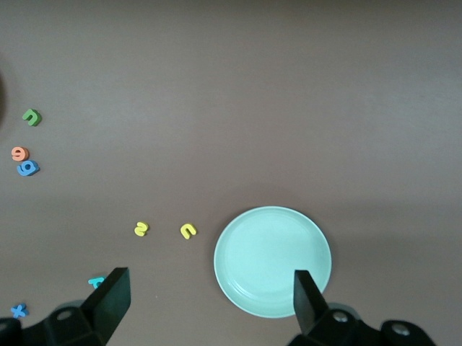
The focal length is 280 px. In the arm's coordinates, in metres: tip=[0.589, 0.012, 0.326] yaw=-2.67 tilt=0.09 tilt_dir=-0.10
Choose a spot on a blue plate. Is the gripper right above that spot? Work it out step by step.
Blue plate: at (270, 241)
Where the gripper would land: (238, 195)
Gap right in the picture ≈ 0.055 m
Gap up in the picture ≈ -0.083 m
Picture right, in the arm's axes = (cos(yaw), sin(yaw)) = (cos(-2.67), sin(-2.67)) = (-0.891, -0.454)
Picture up, in the arm's axes = (-sin(yaw), cos(yaw)) = (0.454, -0.891)
Move = gap right × picture right + gap up × picture up = 0.055 × (-0.891, -0.454) + (-0.083) × (0.454, -0.891) = (-0.087, 0.049) m
Goal = tip + move = (0.589, 0.012) + (-0.087, 0.049) = (0.502, 0.061) m
Length of the move = √((-0.087)² + 0.049²) = 0.100 m
Lined up (within 0.02 m)? 0.100 ≥ 0.02, so no
